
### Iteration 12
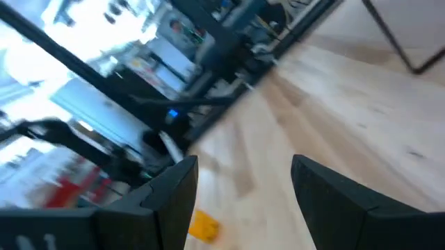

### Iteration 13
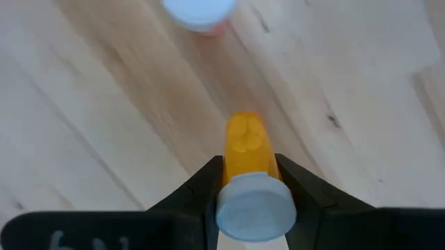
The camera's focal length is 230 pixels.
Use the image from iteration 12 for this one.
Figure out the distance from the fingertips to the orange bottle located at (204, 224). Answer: Around 31.0 centimetres to the orange bottle located at (204, 224).
